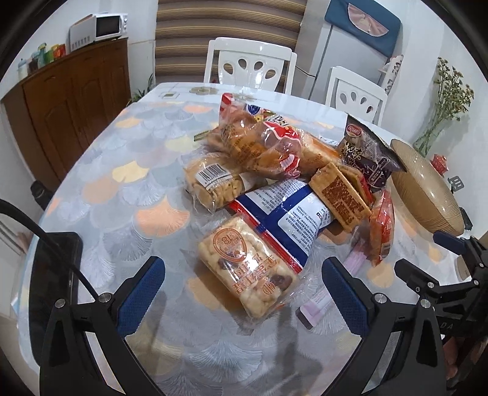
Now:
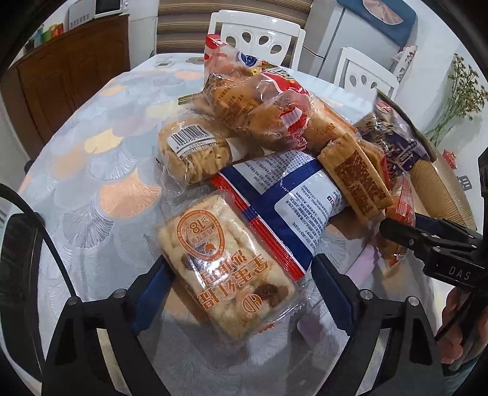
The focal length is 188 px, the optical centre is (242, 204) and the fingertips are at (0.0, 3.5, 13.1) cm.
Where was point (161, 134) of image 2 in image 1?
[188, 170]
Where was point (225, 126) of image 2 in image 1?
[239, 165]
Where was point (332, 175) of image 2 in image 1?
[320, 196]
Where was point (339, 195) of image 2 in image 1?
[327, 211]
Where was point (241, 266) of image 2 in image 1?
[259, 264]
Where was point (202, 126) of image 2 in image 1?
[221, 164]
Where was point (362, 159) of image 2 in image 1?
[343, 182]
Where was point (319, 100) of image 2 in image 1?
[308, 135]
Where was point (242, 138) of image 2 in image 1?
[251, 172]
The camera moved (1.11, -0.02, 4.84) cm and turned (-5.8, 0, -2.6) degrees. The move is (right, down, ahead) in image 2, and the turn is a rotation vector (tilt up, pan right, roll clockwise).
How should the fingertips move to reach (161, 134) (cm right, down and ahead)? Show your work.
In image 1: (188, 170)
Lens distortion: too large to triangulate
Depth: about 13.2 cm
Right of the camera: about -6.5 cm
Down from the camera: about -5.6 cm
Offset = (right, down, depth) - fingertips = (-6.5, -5.6, 13.2) - (0.0, 3.5, 13.1) = (-6.5, -9.1, 0.1) cm
Between the fingers? no
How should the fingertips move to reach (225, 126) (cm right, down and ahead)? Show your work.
In image 1: (239, 165)
Lens distortion: too large to triangulate
Depth: about 13.6 cm
Right of the camera: about -1.3 cm
Down from the camera: about -6.1 cm
Offset = (right, down, depth) - fingertips = (-1.3, -6.1, 13.6) - (0.0, 3.5, 13.1) = (-1.3, -9.6, 0.5) cm
Between the fingers? no
